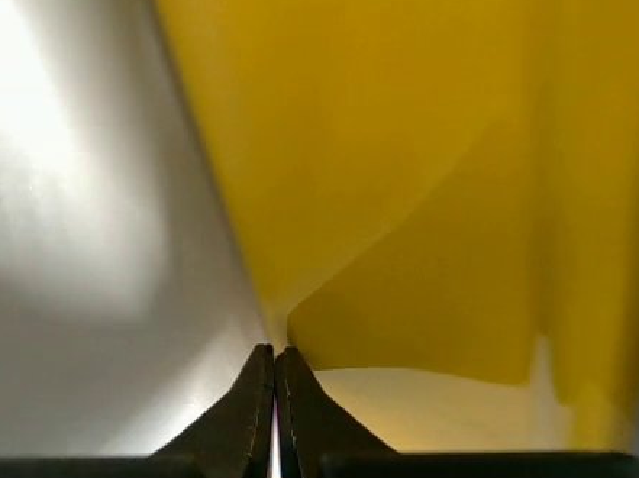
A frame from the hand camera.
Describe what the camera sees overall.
A yellow, sheet-like item with a loose or folded corner fills much of the view, next to a pale, shiny surface on the left. Two dark gripper fingers come up from the bottom edge with their tips close together. The picture is somewhat blurry.

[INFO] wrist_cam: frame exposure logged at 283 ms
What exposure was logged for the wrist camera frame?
The logged exposure was 283 ms.

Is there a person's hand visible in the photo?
No, there is no hand in view.

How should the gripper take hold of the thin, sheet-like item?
Pinch it gently by an edge.

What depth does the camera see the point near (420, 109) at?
4.3 in

